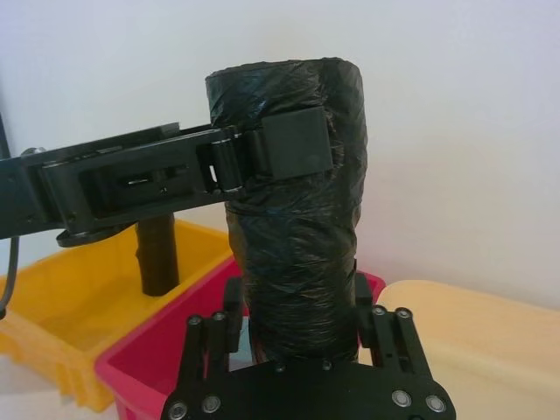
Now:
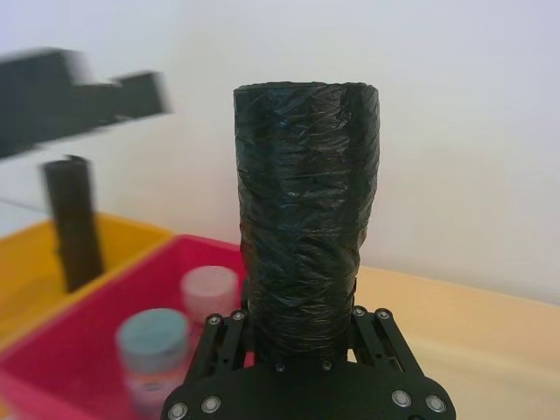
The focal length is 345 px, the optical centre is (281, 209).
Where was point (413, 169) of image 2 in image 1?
[449, 180]
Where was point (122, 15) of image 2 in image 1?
[158, 20]
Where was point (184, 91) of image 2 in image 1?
hidden
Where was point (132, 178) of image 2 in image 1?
hidden
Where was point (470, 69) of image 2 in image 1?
[513, 81]
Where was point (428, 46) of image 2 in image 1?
[470, 57]
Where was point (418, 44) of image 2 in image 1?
[460, 55]
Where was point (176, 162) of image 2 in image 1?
hidden
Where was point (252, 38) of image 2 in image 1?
[289, 46]
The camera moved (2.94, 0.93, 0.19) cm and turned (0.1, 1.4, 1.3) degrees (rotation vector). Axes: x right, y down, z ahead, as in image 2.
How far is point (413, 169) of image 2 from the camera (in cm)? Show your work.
Match in image 1: (449, 180)
Lens distortion: small
With the camera's turn undone = (449, 180) rotated by (-0.1, -1.4, -1.3) degrees = (438, 177)
Parallax in x = 438 - 413 = 25 px
Pixels from centre = 438 - 281 = 157 px
Depth = (focal length · move right - pixels from centre · move ahead) / parallax = (345 · 2.94 - 157 · 0.19) / 25 = (1014.3 - 29.83) / 25 = 984.47 / 25 = 39.4 cm
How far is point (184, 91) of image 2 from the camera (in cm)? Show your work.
Match in image 1: hidden, so can't triangulate
Depth by eye ≈ 45.9 cm
